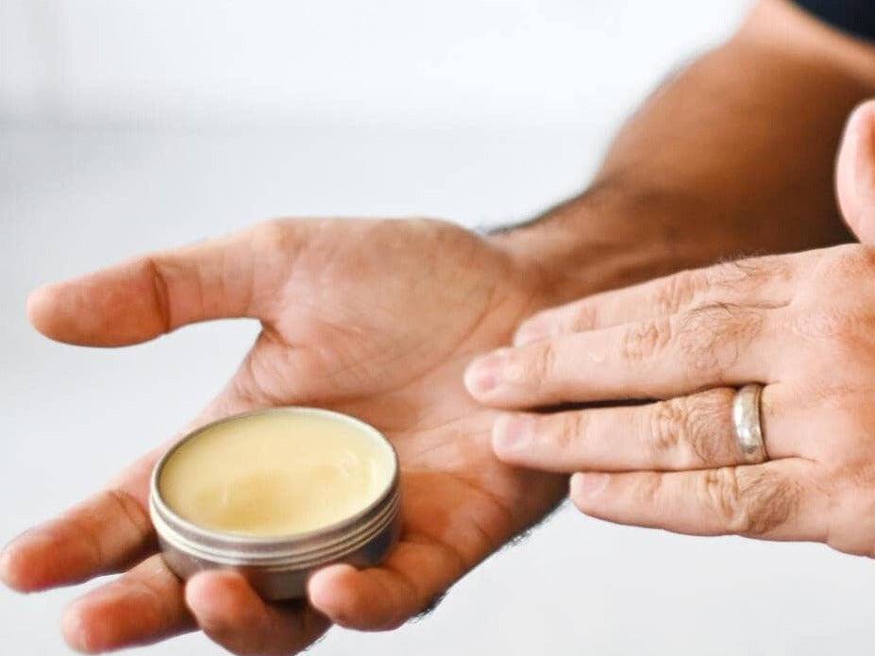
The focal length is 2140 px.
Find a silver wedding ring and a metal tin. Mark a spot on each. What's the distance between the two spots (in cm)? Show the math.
Silver wedding ring: at (749, 424), depth ≈ 58.2 cm
Metal tin: at (289, 550), depth ≈ 58.4 cm
Offset across the image ≈ 13.0 cm
Depth offset = 58.4 - 58.2 = 0.2 cm
Total distance = sqrt(offset across the image^2 + depth offset^2) = sqrt(13.0^2 + 0.2^2) = 13.0 cm
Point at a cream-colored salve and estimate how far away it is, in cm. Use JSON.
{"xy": [275, 472], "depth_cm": 62.7}
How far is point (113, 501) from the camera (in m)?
0.62
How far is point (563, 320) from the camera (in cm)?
64.9
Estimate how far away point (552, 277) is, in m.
0.71
